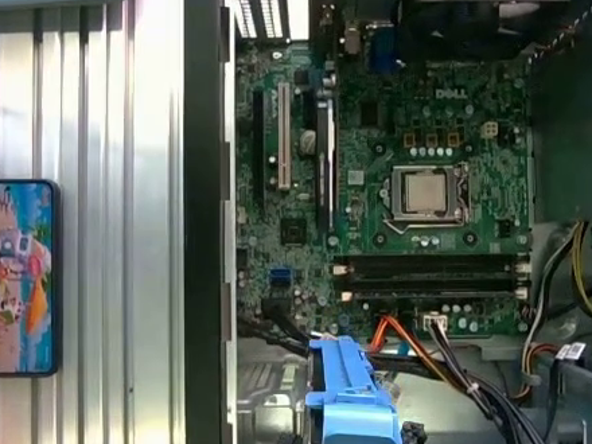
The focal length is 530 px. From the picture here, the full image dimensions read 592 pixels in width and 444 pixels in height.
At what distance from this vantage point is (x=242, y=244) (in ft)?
1.439

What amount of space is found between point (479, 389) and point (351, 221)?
0.163 metres

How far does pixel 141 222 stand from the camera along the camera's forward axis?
0.460 meters

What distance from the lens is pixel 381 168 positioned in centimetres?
44.2

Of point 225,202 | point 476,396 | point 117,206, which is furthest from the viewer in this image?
point 117,206

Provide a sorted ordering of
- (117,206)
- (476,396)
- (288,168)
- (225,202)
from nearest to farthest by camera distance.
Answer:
(225,202), (476,396), (288,168), (117,206)

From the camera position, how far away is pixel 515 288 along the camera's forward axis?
1.378ft

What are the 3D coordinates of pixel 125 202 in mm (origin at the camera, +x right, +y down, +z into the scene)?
(-146, -16, 463)

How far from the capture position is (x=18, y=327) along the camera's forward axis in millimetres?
446

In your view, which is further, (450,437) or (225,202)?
(450,437)

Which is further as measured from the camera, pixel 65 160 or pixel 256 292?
pixel 65 160

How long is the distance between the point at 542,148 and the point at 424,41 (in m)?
0.146

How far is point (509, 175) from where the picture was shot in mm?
439

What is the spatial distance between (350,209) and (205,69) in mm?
182

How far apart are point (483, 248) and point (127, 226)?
11.89 inches

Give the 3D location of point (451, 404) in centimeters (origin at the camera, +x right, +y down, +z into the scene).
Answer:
(13.3, 15.6, 44.3)

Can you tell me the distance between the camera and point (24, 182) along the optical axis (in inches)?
17.79

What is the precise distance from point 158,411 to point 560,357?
32.4 cm

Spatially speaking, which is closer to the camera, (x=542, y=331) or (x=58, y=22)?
(x=542, y=331)

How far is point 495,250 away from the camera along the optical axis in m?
0.434

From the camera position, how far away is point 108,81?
1.543ft

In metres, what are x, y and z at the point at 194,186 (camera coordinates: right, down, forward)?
(-0.054, -0.019, 0.288)

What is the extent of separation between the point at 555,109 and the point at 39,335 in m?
0.455
